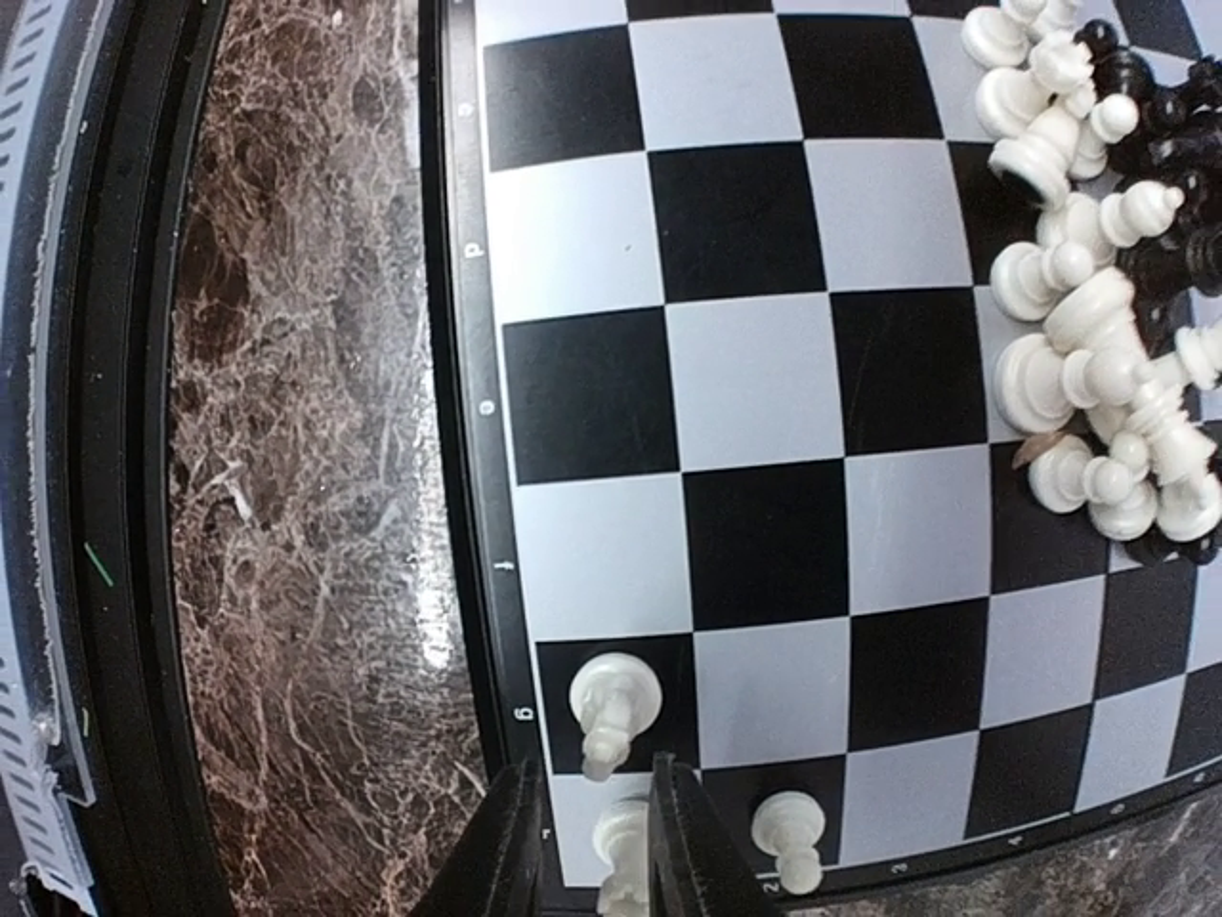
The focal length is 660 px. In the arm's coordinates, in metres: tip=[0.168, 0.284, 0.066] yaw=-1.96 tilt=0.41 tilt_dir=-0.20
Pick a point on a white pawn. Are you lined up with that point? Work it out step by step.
White pawn: at (791, 822)
Going straight down, the gripper lands at: (597, 781)
Offset right in the image ≈ 0.037 m
Offset up in the image ≈ -0.024 m
Image right, in the arm's axes = (cos(yaw), sin(yaw)) = (cos(-1.96), sin(-1.96)) = (-0.379, -0.925)
Image up, in the arm's axes = (-sin(yaw), cos(yaw)) = (0.925, -0.379)
Move = offset right * image right + offset up * image up = 0.037 * (-0.379, -0.925) + (-0.024) * (0.925, -0.379) = (-0.036, -0.025) m
New position = tip + move = (0.168, 0.284) + (-0.036, -0.025) = (0.132, 0.259) m
Length of the move = sqrt((-0.036)^2 + (-0.025)^2) = 0.044 m
Lined up (within 0.02 m)? 0.044 >= 0.02, so no
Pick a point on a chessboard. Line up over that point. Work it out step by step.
Chessboard: at (732, 218)
Going straight down, the gripper lands at: (597, 781)
Offset right in the image ≈ 0.024 m
Offset up in the image ≈ 0.096 m
Image right, in the arm's axes = (cos(yaw), sin(yaw)) = (cos(-1.96), sin(-1.96)) = (-0.379, -0.925)
Image up, in the arm's axes = (-sin(yaw), cos(yaw)) = (0.925, -0.379)
Move = offset right * image right + offset up * image up = 0.024 * (-0.379, -0.925) + 0.096 * (0.925, -0.379) = (0.080, -0.059) m
New position = tip + move = (0.168, 0.284) + (0.080, -0.059) = (0.248, 0.225) m
Length of the move = sqrt(0.080^2 + (-0.059)^2) = 0.099 m
Lined up before the move (within 0.02 m)? 0.099 >= 0.02, so no
